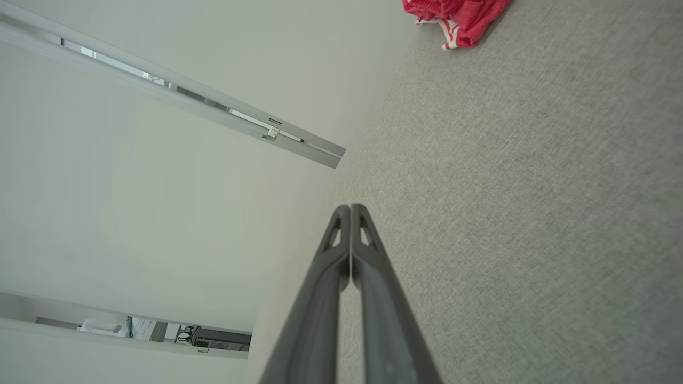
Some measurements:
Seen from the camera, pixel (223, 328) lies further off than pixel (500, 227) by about 106.1 cm.
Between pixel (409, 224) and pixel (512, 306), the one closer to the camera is pixel (512, 306).
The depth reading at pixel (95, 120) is 67.3 cm.
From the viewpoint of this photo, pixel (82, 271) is 94.3 cm away.
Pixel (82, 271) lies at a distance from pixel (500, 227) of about 135.2 cm.
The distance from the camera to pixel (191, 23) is 59.2 cm.
